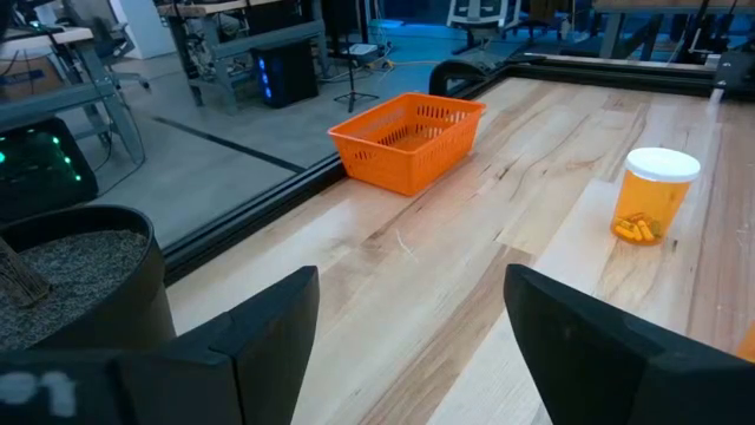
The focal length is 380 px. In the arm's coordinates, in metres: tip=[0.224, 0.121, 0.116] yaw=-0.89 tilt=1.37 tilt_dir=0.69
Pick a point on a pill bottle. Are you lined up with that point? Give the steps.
Pill bottle: at (662, 172)
Where the gripper would land if lowered vertically: below the picture
Offset right in the picture ~ 0.187 m
Offset up in the picture ~ 0.160 m
Picture right, in the arm's axes = (cos(yaw), sin(yaw)) = (cos(-0.89), sin(-0.89)) = (0.629, -0.777)
Picture up, in the arm's axes = (-sin(yaw), cos(yaw)) = (0.777, 0.629)
Move = offset right * picture right + offset up * picture up = 0.187 * (0.629, -0.777) + 0.160 * (0.777, 0.629) = (0.242, -0.045) m
Goal = tip + move = (0.224, 0.121) + (0.242, -0.045) = (0.466, 0.076) m
Distance to move = sqrt(0.242**2 + (-0.045)**2) = 0.246 m
Lined up (within 0.02 m)? 0.246 >= 0.02, so no
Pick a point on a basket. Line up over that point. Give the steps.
Basket: at (407, 139)
Where the gripper would land if lowered vertically: below the picture
Offset right in the picture ~ 0.019 m
Offset up in the picture ~ 0.390 m
Picture right, in the arm's axes = (cos(yaw), sin(yaw)) = (cos(-0.89), sin(-0.89)) = (0.629, -0.777)
Picture up, in the arm's axes = (-sin(yaw), cos(yaw)) = (0.777, 0.629)
Move = offset right * picture right + offset up * picture up = 0.019 * (0.629, -0.777) + 0.390 * (0.777, 0.629) = (0.315, 0.231) m
Goal = tip + move = (0.224, 0.121) + (0.315, 0.231) = (0.539, 0.352) m
Distance to move = sqrt(0.315**2 + 0.231**2) = 0.391 m
Already lined up (within 0.02 m)? 0.391 >= 0.02, so no
